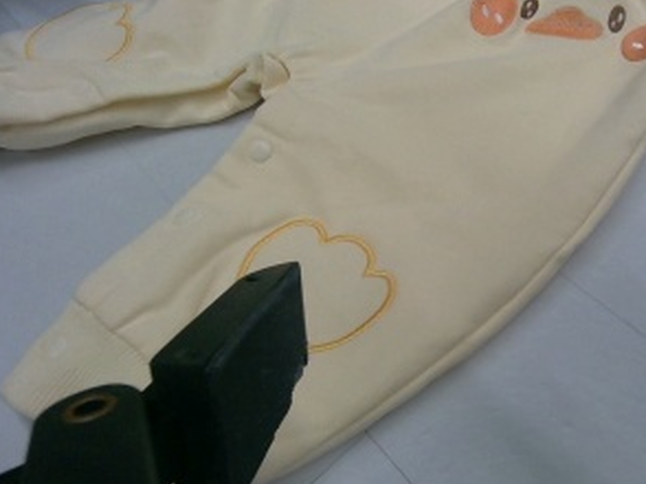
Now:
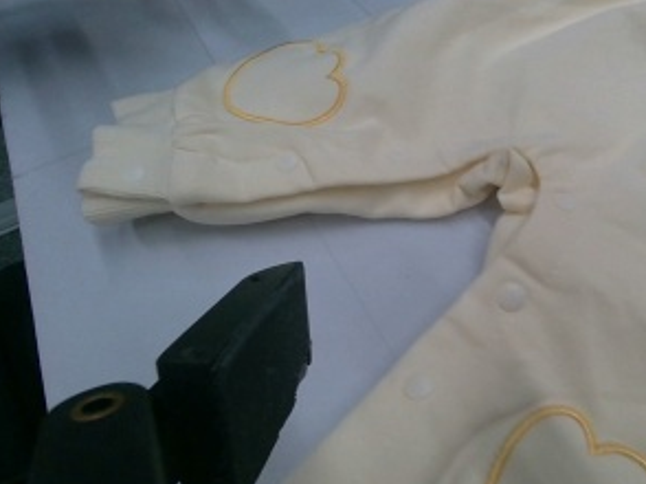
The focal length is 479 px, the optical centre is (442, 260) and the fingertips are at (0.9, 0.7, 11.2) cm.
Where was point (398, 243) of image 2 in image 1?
[190, 143]
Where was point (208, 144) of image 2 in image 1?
[5, 79]
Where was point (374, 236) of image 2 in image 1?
[171, 142]
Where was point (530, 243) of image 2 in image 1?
[272, 111]
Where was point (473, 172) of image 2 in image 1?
[240, 78]
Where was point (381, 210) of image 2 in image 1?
[171, 119]
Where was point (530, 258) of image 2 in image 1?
[272, 122]
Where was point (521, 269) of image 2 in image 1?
[266, 130]
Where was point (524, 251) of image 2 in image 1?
[267, 118]
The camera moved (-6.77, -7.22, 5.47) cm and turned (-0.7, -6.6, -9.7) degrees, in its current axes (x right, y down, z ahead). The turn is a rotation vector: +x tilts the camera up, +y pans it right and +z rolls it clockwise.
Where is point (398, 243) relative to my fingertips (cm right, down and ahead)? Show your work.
In image 1: (190, 143)
Lens distortion: small
With the camera's turn undone = (190, 143) rotated by (0.7, 6.6, 9.7) degrees = (278, 108)
Disparity in y = 108 − 243 = -135 px
Pixels from centre = 108 − 260 = -152 px
Depth = (focal length × move down − pixels from centre × move ahead) / disparity = (479 × (-7.22) − (-152) × 5.47) / (-135) = (-3458.38 − (-831.44)) / (-135) = -2626.94 / (-135) = 19.5 cm
Right of the camera = (x − centre x) × depth / focal length = (398 − 442) × 19.5 / 479 = -1.8 cm
Down from the camera = (y − centre y) × depth / focal length = (243 − 260) × 19.5 / 479 = -0.7 cm
Offset = (right, down, depth) − fingertips = (-1.8, -0.7, 19.5) − (0.9, 0.7, 11.2) = (-2.7, -1.4, 8.3) cm
If I closed now, would that point be between the fingertips? no
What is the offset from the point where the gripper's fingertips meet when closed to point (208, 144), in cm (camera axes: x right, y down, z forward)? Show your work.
In image 1: (5, 79)
Lens distortion: small
With the camera's turn undone = (5, 79) rotated by (0.7, 6.6, 9.7) degrees = (128, 27)
Disparity in y = 27 − 144 = -117 px
Pixels from centre = 27 − 260 = -233 px
Depth = (focal length × move down − pixels from centre × move ahead) / disparity = (479 × (-7.22) − (-233) × 5.47) / (-117) = (-3458.38 − (-1274.51)) / (-117) = -2183.87 / (-117) = 18.7 cm
Right of the camera = (x − centre x) × depth / focal length = (208 − 442) × 18.7 / 479 = -9.1 cm
Down from the camera = (y − centre y) × depth / focal length = (144 − 260) × 18.7 / 479 = -4.5 cm
Offset = (right, down, depth) − fingertips = (-9.1, -4.5, 18.7) − (0.9, 0.7, 11.2) = (-10.0, -5.2, 7.5) cm
If I closed now, would that point be between the fingertips? no
